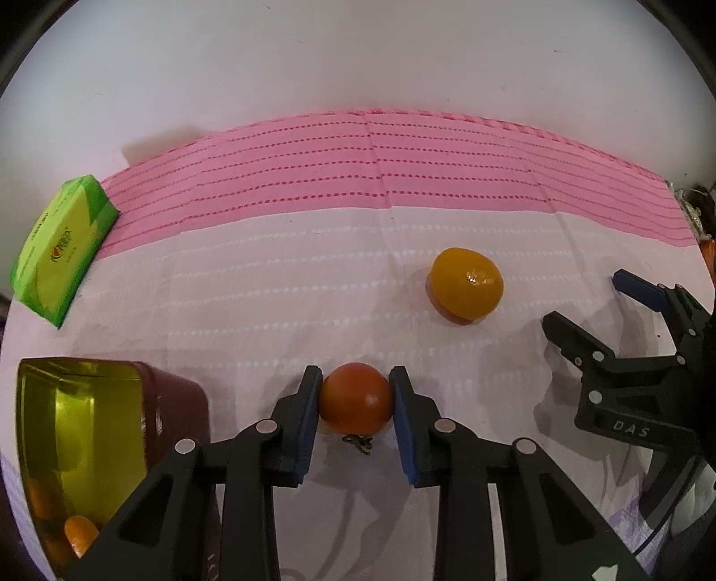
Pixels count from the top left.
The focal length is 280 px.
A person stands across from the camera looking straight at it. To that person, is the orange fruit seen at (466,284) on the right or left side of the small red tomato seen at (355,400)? Left
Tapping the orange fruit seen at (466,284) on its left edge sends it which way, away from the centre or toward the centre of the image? Away from the centre
